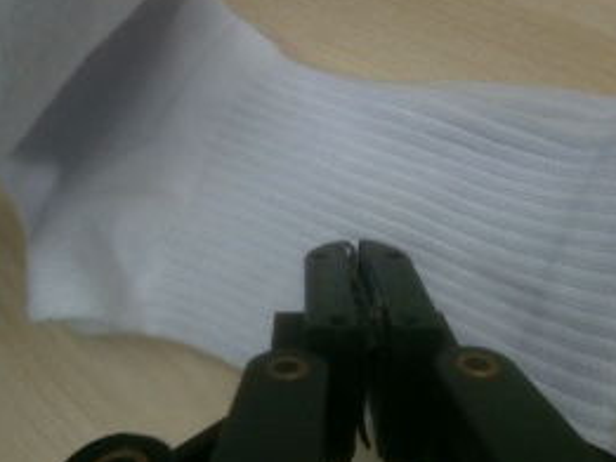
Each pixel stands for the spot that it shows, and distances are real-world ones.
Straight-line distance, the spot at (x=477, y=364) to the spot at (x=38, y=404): 13 centimetres.
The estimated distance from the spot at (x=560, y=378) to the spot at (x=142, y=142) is 12 centimetres.
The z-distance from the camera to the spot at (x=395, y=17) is 13 centimetres.
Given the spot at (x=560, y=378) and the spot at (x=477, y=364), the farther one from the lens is the spot at (x=560, y=378).
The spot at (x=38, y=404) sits 14 centimetres from the camera.
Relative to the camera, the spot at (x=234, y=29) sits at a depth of 14 centimetres.
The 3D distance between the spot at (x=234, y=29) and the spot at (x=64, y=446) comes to 12 centimetres.
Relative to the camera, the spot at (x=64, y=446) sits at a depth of 13 centimetres.
